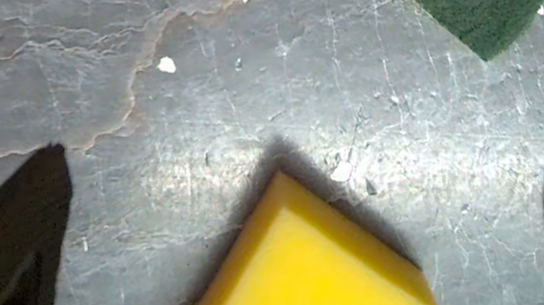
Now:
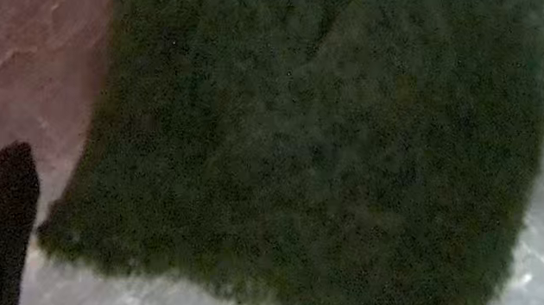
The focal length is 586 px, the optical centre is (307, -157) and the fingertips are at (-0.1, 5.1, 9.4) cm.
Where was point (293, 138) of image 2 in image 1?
out of view
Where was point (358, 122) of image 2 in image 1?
out of view
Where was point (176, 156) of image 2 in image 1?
out of view
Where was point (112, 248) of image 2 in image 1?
out of view
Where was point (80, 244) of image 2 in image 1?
out of view
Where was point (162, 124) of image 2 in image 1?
out of view
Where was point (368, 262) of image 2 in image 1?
[477, 5]
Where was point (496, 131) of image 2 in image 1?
out of view
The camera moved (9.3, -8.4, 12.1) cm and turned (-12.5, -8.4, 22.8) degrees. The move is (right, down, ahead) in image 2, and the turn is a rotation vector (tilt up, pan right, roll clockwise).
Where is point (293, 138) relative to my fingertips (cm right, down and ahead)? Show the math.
Same point in image 1: out of view, so can't triangulate
Depth ≈ 8.5 cm
Right of the camera ≈ -0.2 cm
Down from the camera ≈ 4.0 cm
Offset = (right, down, depth) − fingertips = (-0.2, 4.0, 8.5) − (-0.1, 5.1, 9.4) = (-0.1, -1.1, -0.9) cm
Between the fingers? maybe
